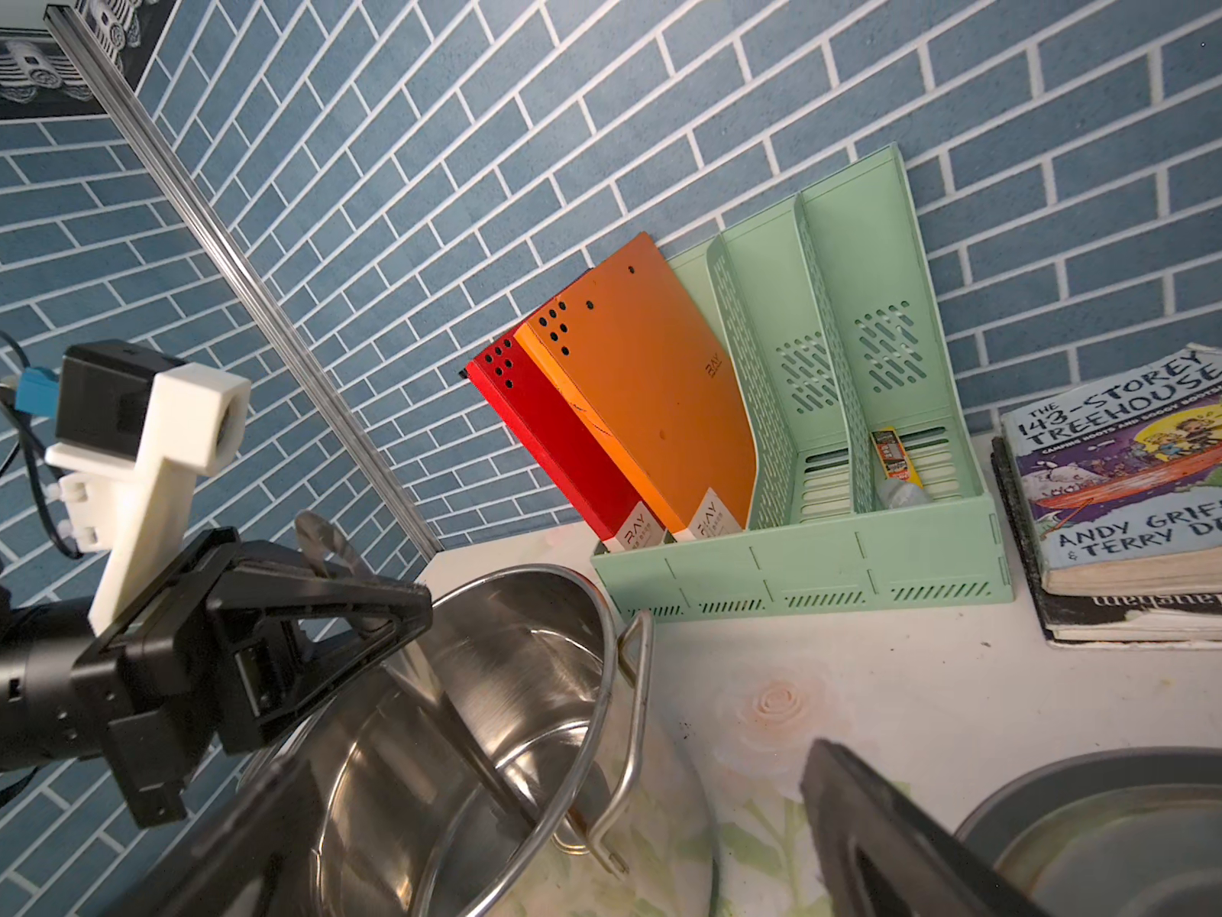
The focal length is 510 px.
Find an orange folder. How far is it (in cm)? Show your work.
Position in the image: (622, 341)
Edge pixels: (577, 281), (749, 510)
Size in pixels = √((749 - 577)² + (510 - 281)²) = 286 px
Physical size ≈ 26.7 cm
Depth = focal length × physical size / size in pixels = 510 × 26.7 / 286 = 47.6 cm
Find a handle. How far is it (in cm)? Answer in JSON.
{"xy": [642, 628], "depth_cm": 27.8}
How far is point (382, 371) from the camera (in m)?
0.898
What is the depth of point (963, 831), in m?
0.275
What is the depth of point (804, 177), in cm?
50.9
